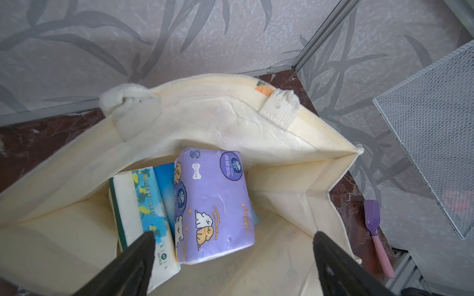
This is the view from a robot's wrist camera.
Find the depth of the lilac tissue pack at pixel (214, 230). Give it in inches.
The lilac tissue pack at pixel (214, 230) has a depth from the camera of 8.1 inches.
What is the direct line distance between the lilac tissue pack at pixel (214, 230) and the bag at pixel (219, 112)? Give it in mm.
Taking depth into account, the lilac tissue pack at pixel (214, 230) and the bag at pixel (219, 112) are 138 millimetres apart.
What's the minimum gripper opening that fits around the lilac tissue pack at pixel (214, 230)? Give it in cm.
The lilac tissue pack at pixel (214, 230) is approximately 10.9 centimetres in width.
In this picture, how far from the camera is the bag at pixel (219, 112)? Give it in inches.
The z-distance from the camera to the bag at pixel (219, 112) is 8.3 inches.
